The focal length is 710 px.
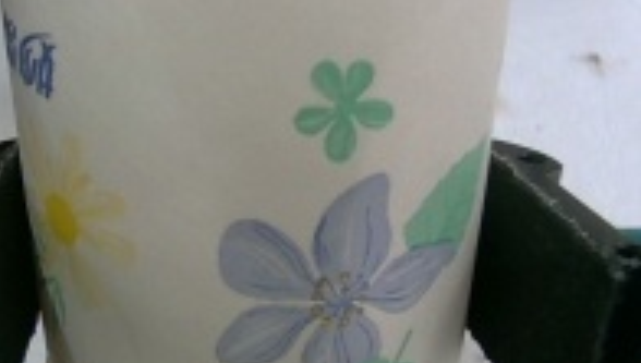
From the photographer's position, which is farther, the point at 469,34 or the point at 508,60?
the point at 508,60

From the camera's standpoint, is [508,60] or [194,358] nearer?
[194,358]

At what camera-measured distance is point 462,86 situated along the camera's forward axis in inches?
2.96

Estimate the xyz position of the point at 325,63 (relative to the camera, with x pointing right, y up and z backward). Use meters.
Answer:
(0.000, 0.010, -0.066)

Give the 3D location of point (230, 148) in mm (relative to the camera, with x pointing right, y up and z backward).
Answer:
(-9, 3, -68)

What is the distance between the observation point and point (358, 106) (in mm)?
69

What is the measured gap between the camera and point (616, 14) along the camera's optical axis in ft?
1.07

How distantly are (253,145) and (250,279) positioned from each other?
15mm

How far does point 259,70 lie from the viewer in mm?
65

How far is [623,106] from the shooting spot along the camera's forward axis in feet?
0.92

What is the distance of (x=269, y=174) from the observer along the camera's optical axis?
69 mm

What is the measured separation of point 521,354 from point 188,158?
0.05m

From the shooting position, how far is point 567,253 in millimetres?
80

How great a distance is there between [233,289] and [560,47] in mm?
263

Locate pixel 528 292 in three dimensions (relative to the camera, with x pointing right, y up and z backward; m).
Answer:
(0.023, -0.013, -0.087)

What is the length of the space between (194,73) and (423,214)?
0.03 m

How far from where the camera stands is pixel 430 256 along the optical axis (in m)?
0.08

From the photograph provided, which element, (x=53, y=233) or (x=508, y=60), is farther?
(x=508, y=60)

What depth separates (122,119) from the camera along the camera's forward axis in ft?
0.22
